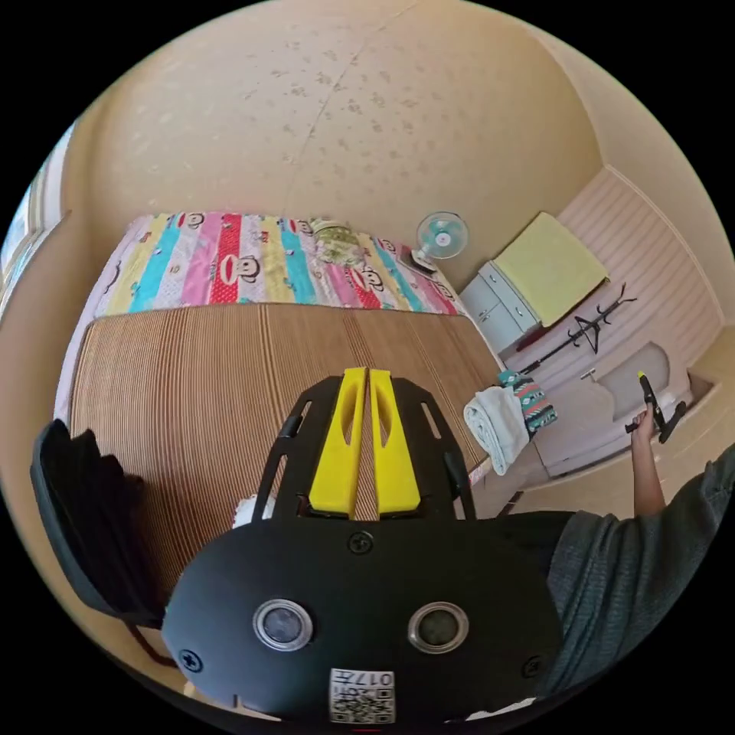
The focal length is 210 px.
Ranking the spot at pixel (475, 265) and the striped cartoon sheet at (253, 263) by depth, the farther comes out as the spot at pixel (475, 265).
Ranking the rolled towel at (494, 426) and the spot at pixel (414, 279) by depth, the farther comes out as the spot at pixel (414, 279).
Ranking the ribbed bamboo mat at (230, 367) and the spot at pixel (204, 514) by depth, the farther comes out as the ribbed bamboo mat at (230, 367).
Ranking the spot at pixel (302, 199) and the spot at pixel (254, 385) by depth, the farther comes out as the spot at pixel (302, 199).
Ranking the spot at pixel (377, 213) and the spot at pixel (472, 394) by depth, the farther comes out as the spot at pixel (377, 213).
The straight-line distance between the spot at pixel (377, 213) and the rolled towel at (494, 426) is 147.7 centimeters.
